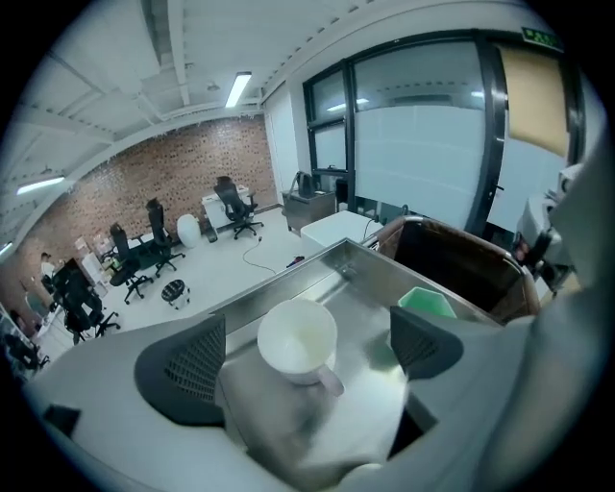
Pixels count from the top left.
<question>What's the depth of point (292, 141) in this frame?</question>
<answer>237 cm</answer>
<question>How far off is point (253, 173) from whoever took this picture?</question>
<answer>323 cm</answer>
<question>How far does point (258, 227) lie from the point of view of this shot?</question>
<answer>299 cm</answer>
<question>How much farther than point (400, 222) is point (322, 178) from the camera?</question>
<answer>246 cm</answer>
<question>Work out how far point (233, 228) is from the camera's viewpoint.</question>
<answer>308 cm</answer>
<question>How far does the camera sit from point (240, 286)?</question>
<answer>172 cm</answer>
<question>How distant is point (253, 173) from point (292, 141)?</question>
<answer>138 cm</answer>
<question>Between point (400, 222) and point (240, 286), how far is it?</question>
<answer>187 cm</answer>
